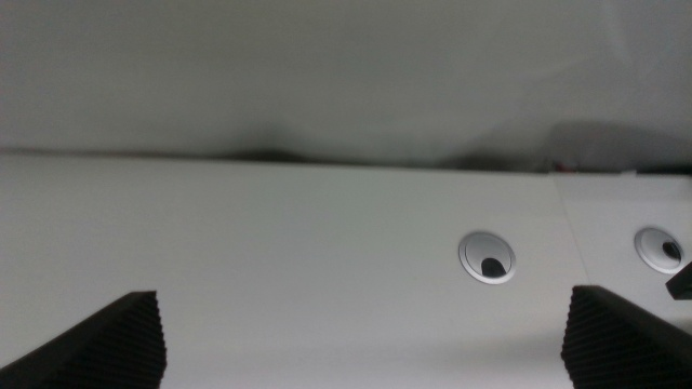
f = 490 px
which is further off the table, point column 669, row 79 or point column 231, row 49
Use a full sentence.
Of point column 669, row 79 and point column 231, row 49, point column 231, row 49 is higher.
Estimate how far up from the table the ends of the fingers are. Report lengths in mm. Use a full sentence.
To bring its tips level with the table, the hand must descend 283 millimetres.
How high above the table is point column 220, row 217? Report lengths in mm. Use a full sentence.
Measured up from the table, point column 220, row 217 is at 0 millimetres.
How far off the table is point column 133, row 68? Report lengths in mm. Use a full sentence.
Relative to the table, the height of point column 133, row 68 is 119 millimetres.
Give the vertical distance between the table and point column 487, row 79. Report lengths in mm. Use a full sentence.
Point column 487, row 79 is 107 millimetres above the table.
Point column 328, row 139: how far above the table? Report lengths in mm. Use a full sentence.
Relative to the table, the height of point column 328, row 139 is 28 millimetres.
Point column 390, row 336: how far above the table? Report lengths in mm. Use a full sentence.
Measured up from the table, point column 390, row 336 is at 0 millimetres.
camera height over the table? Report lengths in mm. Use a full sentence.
The camera is 395 millimetres above the table.
